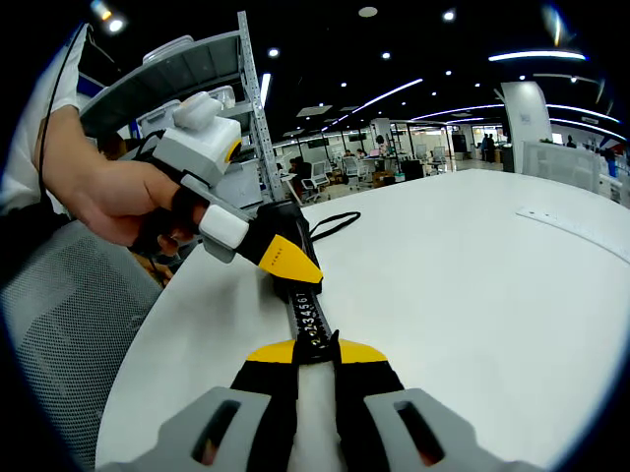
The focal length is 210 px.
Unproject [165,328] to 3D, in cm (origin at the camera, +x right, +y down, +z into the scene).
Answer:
(-16.6, 9.4, 16.8)

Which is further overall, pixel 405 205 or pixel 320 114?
pixel 320 114

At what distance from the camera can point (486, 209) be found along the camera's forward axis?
270mm

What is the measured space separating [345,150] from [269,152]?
5045mm

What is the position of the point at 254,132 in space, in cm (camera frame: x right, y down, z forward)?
(-46.9, -81.7, 133.1)

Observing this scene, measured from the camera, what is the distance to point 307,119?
16.772 ft

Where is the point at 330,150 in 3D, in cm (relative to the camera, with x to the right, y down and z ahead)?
(33.5, -253.6, 534.4)

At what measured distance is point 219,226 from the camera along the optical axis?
136 millimetres

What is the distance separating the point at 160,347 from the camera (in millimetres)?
140

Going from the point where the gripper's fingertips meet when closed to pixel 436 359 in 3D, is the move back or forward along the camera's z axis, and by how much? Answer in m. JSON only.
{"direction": "back", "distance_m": 0.033}

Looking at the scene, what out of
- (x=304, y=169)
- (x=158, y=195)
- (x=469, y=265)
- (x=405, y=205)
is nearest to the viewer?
(x=158, y=195)

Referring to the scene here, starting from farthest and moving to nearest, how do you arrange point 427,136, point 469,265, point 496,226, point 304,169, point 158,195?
point 427,136
point 304,169
point 496,226
point 469,265
point 158,195

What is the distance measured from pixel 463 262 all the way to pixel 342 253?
14.2 centimetres

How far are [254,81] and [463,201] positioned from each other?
3.331 feet

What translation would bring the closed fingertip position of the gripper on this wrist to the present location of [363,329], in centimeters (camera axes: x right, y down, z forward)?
(2.7, -0.2, 0.7)

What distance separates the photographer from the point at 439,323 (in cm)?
11.6

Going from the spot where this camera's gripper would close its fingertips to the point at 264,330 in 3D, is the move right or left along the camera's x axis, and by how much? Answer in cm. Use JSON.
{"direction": "left", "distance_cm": 4.7}

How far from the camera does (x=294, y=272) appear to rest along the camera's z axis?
16.1 cm

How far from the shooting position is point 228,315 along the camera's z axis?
18.0 centimetres

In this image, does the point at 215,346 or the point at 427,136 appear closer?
the point at 215,346

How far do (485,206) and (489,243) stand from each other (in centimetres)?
16.8

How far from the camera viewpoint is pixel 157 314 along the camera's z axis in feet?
0.649

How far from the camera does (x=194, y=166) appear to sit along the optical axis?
14.2 cm

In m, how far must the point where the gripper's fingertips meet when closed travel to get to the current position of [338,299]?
0.050

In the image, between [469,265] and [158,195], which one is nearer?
[158,195]

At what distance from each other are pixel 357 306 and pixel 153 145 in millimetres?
1072

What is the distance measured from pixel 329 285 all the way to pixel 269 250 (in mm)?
72
